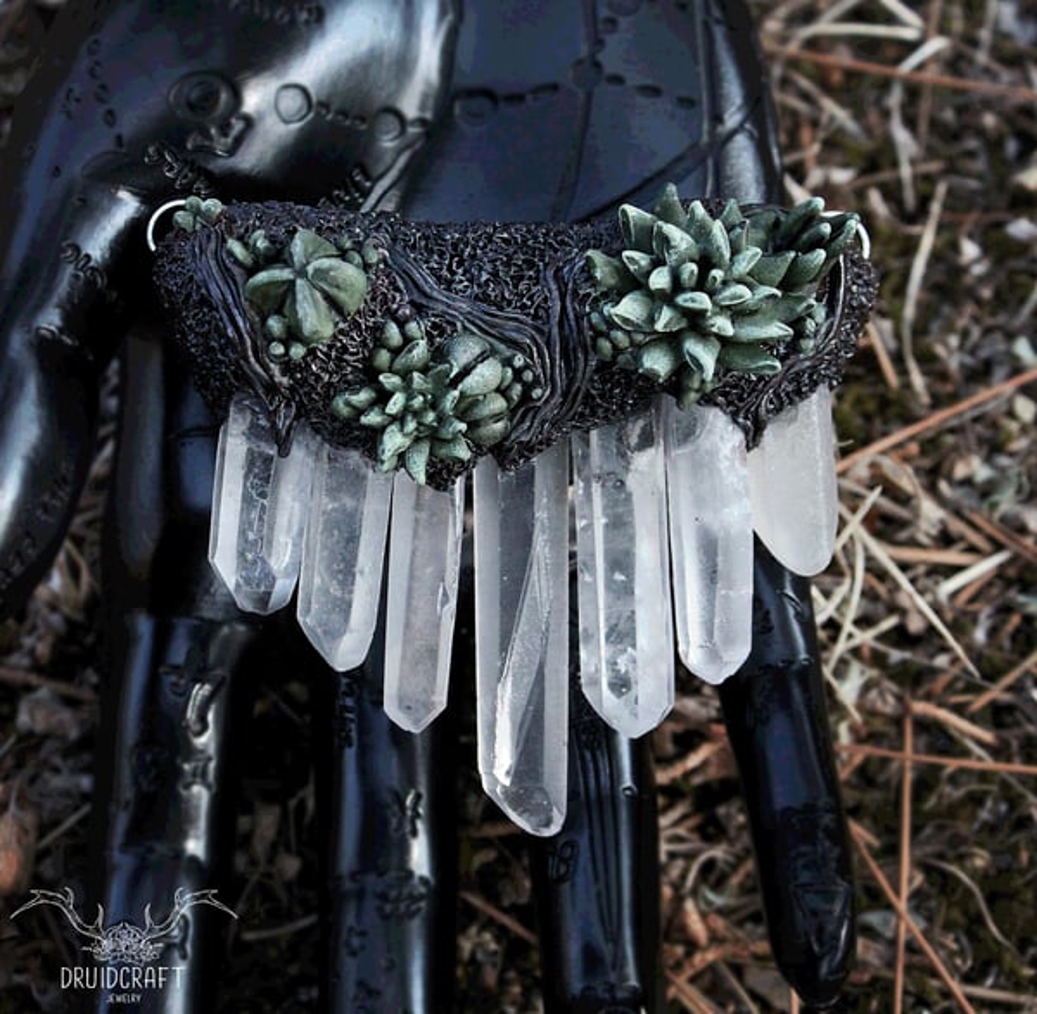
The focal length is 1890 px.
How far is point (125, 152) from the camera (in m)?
0.273
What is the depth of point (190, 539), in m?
0.286
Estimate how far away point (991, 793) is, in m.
0.323
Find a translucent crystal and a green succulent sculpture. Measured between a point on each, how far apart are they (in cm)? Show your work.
Translucent crystal: pixel (524, 638), depth ~ 27.0 cm
Green succulent sculpture: pixel (714, 289), depth ~ 24.8 cm
Gap in the image plane ~ 5.3 cm
Depth gap = 27.0 - 24.8 = 2.2 cm
Distance = sqrt(gap in the image plane**2 + depth gap**2) = sqrt(5.3**2 + 2.2**2) = 5.7 cm
